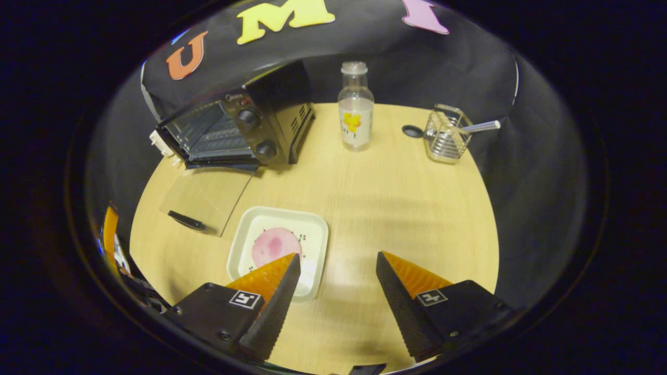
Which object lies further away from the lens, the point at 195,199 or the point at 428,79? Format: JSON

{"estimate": "point at 428,79"}

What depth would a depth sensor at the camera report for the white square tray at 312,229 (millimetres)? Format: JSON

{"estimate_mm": 246}

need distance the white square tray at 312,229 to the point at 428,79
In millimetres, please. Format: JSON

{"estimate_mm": 579}

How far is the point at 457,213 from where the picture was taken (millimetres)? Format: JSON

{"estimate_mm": 238}

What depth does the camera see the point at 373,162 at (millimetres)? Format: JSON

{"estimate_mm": 316}

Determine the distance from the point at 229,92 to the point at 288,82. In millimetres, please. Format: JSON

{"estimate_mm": 131}

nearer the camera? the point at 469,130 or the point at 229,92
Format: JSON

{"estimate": "point at 229,92"}

